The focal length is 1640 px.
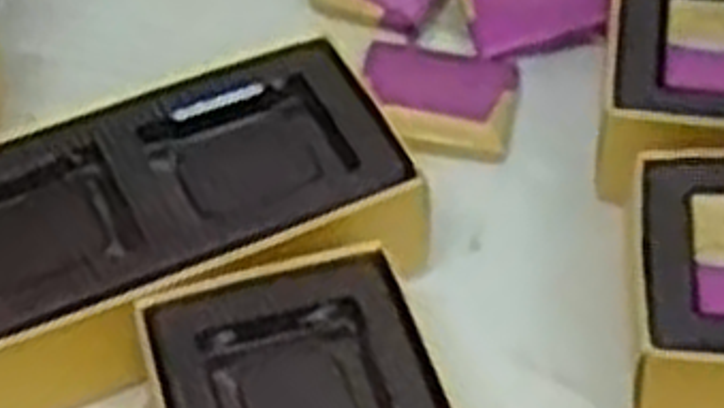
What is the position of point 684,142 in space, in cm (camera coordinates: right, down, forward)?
(7.2, -1.4, 36.4)

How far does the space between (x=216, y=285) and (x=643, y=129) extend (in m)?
0.103

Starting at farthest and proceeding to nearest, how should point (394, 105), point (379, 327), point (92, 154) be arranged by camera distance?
point (394, 105) > point (92, 154) > point (379, 327)

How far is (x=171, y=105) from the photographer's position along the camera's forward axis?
0.380m

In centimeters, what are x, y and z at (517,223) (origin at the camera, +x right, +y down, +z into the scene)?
(3.7, 0.5, 39.2)

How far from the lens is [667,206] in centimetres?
35.2

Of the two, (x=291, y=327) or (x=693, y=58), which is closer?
(x=291, y=327)

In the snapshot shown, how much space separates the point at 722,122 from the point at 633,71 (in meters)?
0.025

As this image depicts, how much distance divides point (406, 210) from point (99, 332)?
0.070 meters

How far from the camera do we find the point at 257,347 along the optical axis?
335mm

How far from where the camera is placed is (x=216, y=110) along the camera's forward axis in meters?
0.379

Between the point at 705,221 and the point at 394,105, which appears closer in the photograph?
the point at 705,221

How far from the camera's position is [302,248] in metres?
0.347

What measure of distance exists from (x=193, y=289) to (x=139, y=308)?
0.012m

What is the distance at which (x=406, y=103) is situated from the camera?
1.355 feet

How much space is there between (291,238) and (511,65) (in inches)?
3.90

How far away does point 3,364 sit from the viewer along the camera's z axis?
338 millimetres

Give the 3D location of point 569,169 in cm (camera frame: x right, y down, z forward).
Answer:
(5.1, -0.8, 40.2)

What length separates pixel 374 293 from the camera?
1.107ft

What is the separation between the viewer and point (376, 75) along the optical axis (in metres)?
0.416

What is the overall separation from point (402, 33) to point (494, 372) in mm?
110

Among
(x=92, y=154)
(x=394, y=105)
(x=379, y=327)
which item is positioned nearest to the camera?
(x=379, y=327)

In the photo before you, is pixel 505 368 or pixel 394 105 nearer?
pixel 505 368
